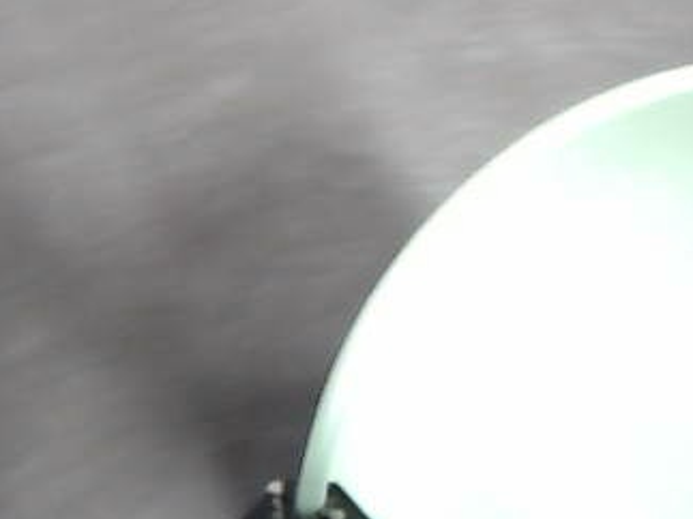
I want the one farther from the camera, the surface at (666,5) or the held bowl near (676,429). -> The surface at (666,5), it's more distant.
Is the distance from the camera to the surface at (477,477) smaller than the distance from the camera to the surface at (322,245)? (Y/N) -> Y
Which sits closer to the camera, the surface at (666,406) or the surface at (558,9), in this frame? -> The closer one is the surface at (666,406).
What distance separates the surface at (552,82) from the camera? Roughly is fine. -> About 439 mm from the camera.
How far does the camera sit from the surface at (37,438)? Roughly is fine. -> Roughly 316 mm from the viewpoint.
Find the distance between the held bowl near (676,429) and the surface at (666,406). Roughly is fine. -> I get 5 mm.
